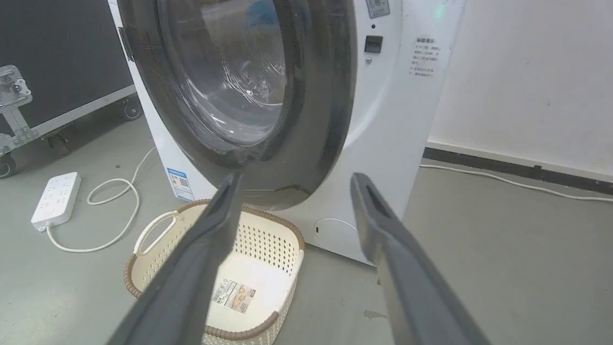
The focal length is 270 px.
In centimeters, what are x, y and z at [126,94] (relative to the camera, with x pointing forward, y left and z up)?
(117.7, 84.2, 36.7)

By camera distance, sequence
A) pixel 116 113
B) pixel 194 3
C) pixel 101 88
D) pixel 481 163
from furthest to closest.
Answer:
pixel 116 113 → pixel 101 88 → pixel 481 163 → pixel 194 3

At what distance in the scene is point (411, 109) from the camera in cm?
38.2

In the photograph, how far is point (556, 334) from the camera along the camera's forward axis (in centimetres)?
52.2

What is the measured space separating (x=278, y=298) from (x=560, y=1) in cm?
97.9

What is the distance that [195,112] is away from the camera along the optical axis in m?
0.519

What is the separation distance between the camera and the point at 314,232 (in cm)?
61.6

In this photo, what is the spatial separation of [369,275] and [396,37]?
497 millimetres

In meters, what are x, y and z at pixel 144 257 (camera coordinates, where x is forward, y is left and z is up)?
(0.496, 0.313, -0.165)

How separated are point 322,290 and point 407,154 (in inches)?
14.12

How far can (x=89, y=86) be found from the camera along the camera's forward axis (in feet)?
3.305

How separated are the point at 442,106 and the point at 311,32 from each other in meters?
0.806

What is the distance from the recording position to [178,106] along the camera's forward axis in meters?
0.518

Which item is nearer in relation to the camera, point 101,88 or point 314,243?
point 314,243

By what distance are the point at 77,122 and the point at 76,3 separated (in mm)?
639

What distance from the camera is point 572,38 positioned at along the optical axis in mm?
672

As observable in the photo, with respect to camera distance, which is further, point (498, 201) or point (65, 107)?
point (65, 107)

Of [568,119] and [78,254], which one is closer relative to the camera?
[78,254]

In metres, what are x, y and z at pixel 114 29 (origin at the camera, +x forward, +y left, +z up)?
(1.035, 0.807, 0.604)

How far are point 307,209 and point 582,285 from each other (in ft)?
2.104

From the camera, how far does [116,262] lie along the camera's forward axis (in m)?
0.634

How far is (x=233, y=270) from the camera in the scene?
61.9cm

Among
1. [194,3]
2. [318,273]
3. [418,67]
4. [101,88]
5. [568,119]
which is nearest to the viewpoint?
[418,67]
